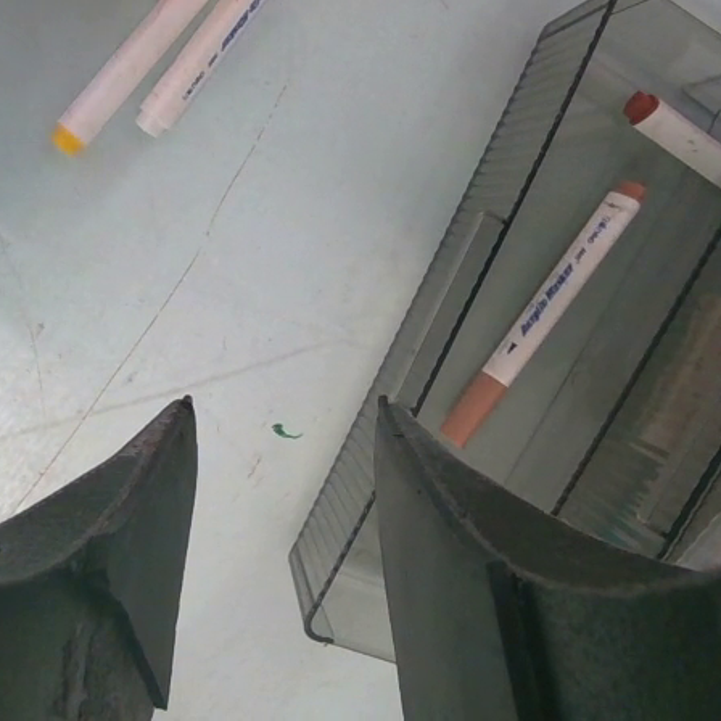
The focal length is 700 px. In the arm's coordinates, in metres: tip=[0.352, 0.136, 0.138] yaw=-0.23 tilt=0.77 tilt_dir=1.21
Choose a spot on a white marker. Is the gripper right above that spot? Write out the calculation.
White marker: at (132, 49)
Going straight down, the gripper lands at: (246, 337)
Gap right in the picture ≈ -0.040 m
Gap up in the picture ≈ 0.107 m
Picture right, in the arm's axes = (cos(yaw), sin(yaw)) = (cos(-0.23), sin(-0.23)) = (0.974, -0.228)
Picture up, in the arm's axes = (-sin(yaw), cos(yaw)) = (0.228, 0.974)
Move = gap right × picture right + gap up × picture up = -0.040 × (0.974, -0.228) + 0.107 × (0.228, 0.974) = (-0.015, 0.113) m
New position = tip + move = (0.352, 0.136) + (-0.015, 0.113) = (0.337, 0.249) m
Length of the move = √((-0.015)² + 0.113²) = 0.114 m
Lined up (within 0.02 m)? 0.114 ≥ 0.02, so no
